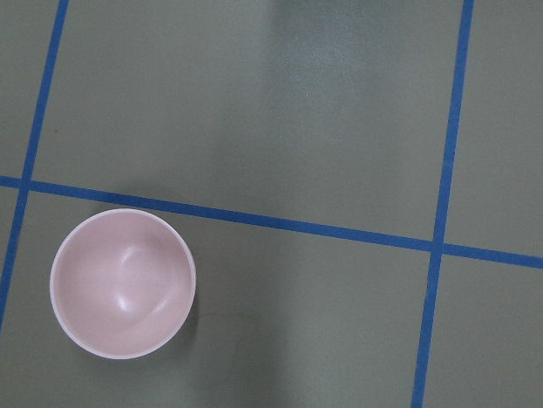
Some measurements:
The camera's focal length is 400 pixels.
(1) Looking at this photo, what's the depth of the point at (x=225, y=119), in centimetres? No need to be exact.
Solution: About 39 cm
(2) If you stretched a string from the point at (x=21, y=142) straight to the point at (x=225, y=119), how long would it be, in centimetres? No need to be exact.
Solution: About 20 cm
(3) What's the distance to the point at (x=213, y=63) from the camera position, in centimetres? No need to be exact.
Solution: About 39 cm
